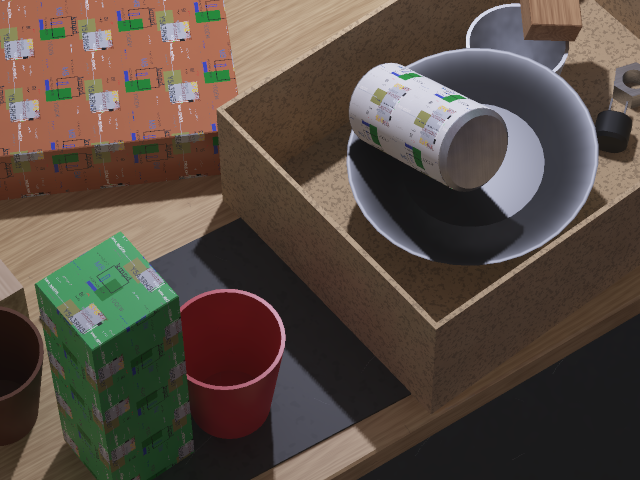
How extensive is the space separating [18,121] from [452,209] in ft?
1.17

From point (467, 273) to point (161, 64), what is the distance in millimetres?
303

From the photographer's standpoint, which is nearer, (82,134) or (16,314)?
(16,314)

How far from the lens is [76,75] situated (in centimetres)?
191.8

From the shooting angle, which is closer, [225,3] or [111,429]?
[111,429]

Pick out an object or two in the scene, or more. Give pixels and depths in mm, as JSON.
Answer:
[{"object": "charger", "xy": [613, 130], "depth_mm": 1919}, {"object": "box", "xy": [117, 362], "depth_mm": 1614}]

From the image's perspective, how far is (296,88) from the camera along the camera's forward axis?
1.87 metres

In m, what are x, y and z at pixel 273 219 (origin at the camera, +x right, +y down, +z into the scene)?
(-0.036, -0.016, 1.848)

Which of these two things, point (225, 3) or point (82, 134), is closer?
point (82, 134)

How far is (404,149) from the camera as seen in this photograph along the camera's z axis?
178.3cm

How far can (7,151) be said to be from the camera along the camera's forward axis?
6.150ft

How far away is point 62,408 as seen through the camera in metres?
1.74

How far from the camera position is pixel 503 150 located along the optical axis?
69.98 inches

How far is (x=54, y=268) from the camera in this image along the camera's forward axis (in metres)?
1.88

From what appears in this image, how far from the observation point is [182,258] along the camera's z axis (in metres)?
1.88

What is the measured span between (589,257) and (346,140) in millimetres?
254

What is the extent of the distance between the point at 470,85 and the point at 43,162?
0.35 m

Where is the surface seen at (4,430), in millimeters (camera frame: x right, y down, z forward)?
(-235, 142, 1763)
